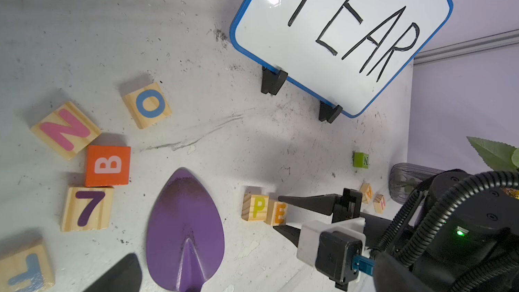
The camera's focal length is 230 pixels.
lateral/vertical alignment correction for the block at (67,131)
Left: 139 millimeters, up: 16 millimeters.
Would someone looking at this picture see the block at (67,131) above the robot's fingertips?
Yes.
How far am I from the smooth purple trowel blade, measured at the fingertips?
Around 143 millimeters.
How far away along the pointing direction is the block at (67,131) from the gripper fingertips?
Around 88 millimeters.
